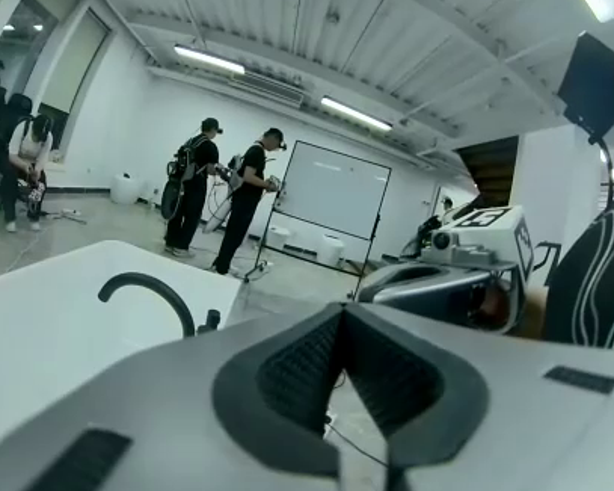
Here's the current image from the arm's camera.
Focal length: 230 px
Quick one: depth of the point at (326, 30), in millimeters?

Around 1649 mm.

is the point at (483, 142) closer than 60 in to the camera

no

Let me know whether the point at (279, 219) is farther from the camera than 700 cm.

no

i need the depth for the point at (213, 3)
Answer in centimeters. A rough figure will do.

It's roughly 155 cm from the lens.

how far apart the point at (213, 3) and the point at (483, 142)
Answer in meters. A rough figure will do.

They're about 3.99 m apart.

